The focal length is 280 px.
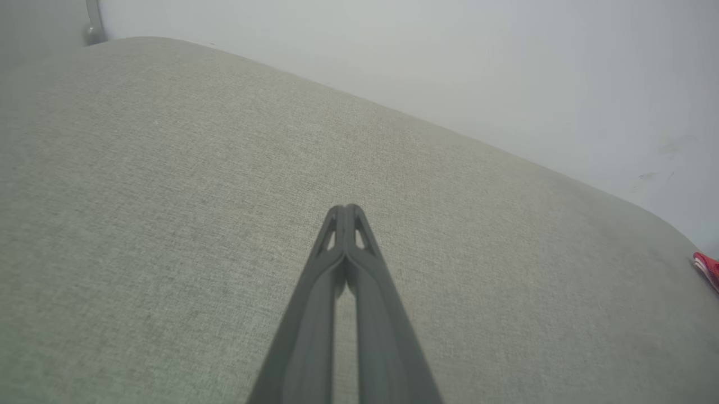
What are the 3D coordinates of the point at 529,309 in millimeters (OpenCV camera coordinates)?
(144, 100, 229)

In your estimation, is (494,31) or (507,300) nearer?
(507,300)

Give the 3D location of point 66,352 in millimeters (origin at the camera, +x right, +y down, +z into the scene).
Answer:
(-148, 81, 125)

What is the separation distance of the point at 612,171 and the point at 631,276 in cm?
53.0

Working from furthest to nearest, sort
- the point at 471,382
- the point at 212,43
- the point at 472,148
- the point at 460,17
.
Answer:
the point at 212,43, the point at 460,17, the point at 472,148, the point at 471,382

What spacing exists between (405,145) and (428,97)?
13.06 inches

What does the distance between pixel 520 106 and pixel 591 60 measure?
0.506ft

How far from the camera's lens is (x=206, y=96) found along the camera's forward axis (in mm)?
309

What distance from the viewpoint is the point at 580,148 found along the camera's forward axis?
66.4 cm

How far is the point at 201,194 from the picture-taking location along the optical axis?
0.208m

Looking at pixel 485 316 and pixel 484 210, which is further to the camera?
pixel 484 210

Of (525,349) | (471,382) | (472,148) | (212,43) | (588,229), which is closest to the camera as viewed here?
(471,382)

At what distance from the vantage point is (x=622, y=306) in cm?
26.8

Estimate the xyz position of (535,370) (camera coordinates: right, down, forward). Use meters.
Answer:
(0.129, 0.132, 0.196)

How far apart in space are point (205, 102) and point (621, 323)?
0.481 m

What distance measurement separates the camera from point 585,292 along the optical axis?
0.263m

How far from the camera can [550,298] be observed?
0.801ft

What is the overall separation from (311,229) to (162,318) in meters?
0.108

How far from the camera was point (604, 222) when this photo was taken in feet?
1.268

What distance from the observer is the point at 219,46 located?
24.61 inches

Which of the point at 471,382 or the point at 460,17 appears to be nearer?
the point at 471,382

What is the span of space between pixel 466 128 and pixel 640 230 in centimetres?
38.1

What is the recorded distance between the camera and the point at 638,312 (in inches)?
10.60
